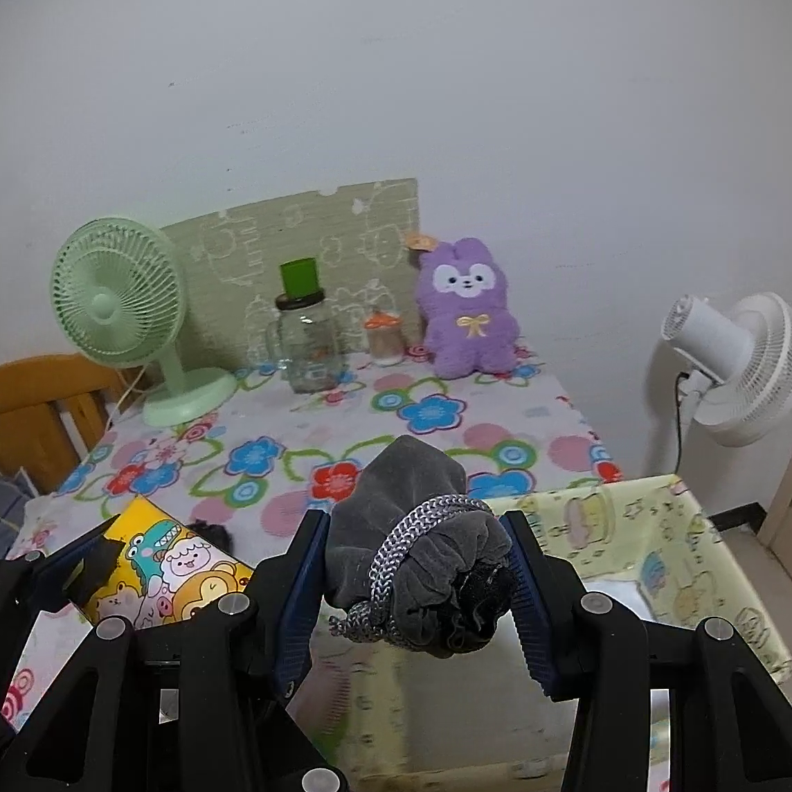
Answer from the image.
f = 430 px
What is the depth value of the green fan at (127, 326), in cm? 45 centimetres
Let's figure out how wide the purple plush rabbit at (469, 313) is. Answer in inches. 5 inches
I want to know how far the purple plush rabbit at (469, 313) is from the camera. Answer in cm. 58 centimetres
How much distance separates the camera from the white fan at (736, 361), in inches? 22 inches
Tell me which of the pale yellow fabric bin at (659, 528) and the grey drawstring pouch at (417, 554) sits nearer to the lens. the grey drawstring pouch
